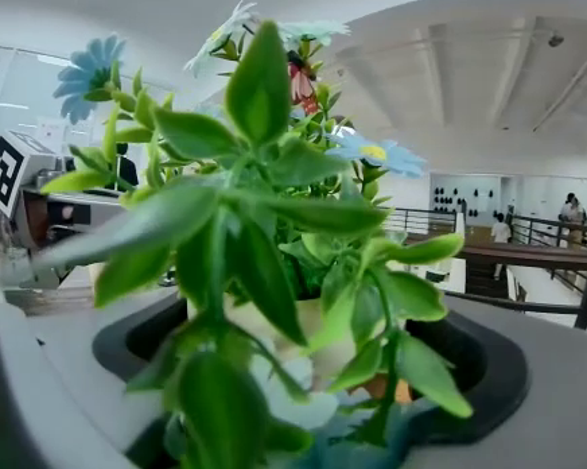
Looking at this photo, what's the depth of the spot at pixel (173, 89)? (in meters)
~1.835 m.

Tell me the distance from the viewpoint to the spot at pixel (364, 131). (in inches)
~215.5 in.

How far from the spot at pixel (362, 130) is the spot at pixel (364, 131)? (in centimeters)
~11.4 cm.

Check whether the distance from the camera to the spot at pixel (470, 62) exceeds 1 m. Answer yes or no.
Yes.

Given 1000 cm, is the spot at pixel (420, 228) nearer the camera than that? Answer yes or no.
Yes.

